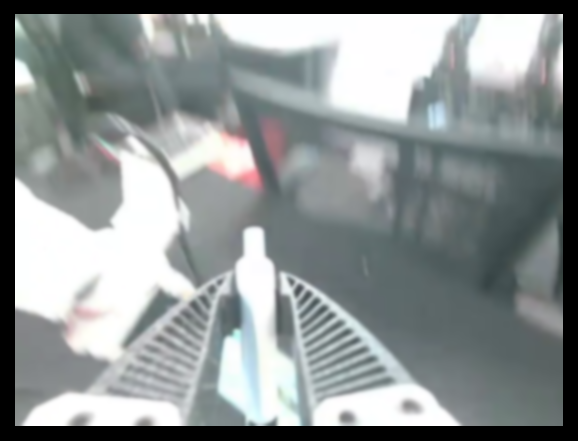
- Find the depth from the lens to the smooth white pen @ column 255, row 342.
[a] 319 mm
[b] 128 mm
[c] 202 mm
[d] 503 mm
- [b]
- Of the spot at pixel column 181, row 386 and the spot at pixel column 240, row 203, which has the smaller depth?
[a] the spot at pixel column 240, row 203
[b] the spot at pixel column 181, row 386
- [b]
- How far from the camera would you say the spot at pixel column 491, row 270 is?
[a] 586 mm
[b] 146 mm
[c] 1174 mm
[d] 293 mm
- [a]
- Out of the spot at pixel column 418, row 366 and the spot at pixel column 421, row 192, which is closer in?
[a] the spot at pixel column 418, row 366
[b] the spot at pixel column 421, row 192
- [a]
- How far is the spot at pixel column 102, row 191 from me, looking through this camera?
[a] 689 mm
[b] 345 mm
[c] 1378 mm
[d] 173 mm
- [a]
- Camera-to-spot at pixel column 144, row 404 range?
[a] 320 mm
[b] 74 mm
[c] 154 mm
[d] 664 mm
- [b]
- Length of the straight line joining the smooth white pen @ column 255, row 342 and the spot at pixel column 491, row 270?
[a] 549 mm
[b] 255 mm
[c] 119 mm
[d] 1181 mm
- [a]
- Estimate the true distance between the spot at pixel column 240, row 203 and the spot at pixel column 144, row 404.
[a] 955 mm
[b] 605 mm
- [b]
